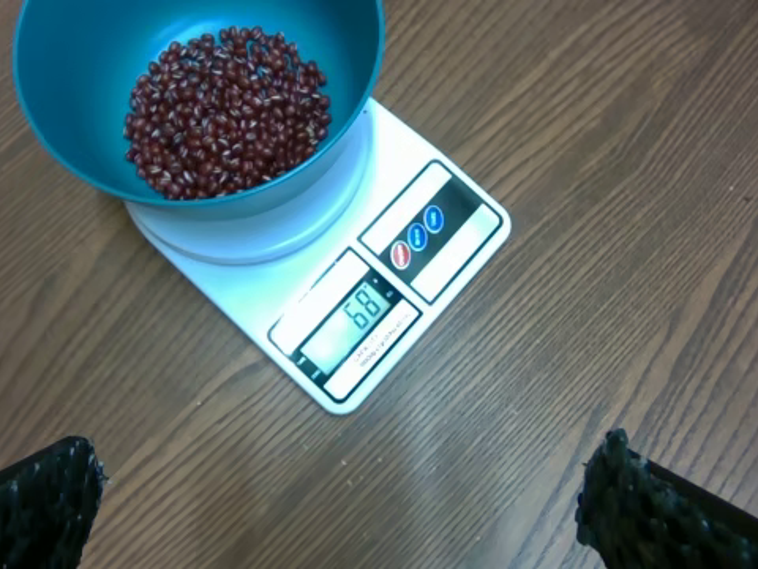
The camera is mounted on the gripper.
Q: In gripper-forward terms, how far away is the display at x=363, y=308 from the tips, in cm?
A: 17.6 centimeters
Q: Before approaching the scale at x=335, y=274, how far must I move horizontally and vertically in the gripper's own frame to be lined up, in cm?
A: left 0.8 centimeters; down 4.6 centimeters
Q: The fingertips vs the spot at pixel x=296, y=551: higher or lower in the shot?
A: higher
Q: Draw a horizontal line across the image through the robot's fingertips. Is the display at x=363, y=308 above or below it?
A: above
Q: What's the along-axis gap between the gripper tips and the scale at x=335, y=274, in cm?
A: 18.5 centimeters
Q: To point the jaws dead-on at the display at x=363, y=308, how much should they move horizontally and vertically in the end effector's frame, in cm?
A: right 0.8 centimeters; down 6.2 centimeters
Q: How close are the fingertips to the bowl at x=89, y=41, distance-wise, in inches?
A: 10.7 inches
